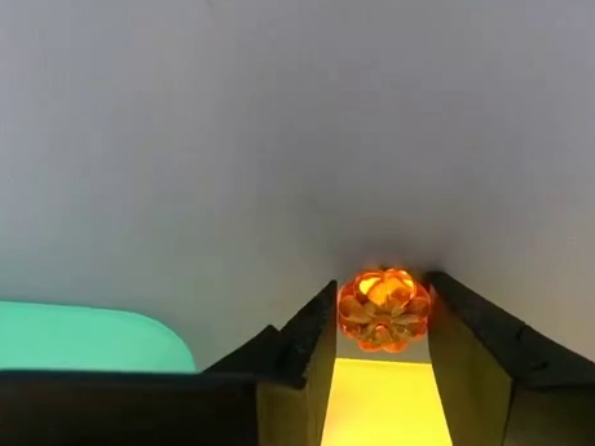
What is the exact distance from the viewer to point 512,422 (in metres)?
0.060

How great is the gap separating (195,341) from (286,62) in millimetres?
82

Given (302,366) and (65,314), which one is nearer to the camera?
(302,366)

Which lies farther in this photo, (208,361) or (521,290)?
(208,361)

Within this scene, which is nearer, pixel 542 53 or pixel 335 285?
pixel 542 53

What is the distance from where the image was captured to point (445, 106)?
0.252 ft

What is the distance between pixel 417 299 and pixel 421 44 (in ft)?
0.178

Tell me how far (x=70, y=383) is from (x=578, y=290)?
10.0cm

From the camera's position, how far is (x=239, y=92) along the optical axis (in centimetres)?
8.4

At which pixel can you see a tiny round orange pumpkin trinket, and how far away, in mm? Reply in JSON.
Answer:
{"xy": [384, 308], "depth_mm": 93}

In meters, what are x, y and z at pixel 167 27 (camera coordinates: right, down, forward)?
(-0.024, -0.036, 0.080)

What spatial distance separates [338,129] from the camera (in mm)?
83

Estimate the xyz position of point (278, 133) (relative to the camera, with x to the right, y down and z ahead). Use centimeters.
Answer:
(-0.4, -1.8, 8.6)

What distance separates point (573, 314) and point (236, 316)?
8.6 cm

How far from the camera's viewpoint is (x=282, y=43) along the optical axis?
7.7cm

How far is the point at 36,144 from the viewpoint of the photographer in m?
0.099

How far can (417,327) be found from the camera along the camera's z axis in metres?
0.096

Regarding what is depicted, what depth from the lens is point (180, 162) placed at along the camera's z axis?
9.4cm
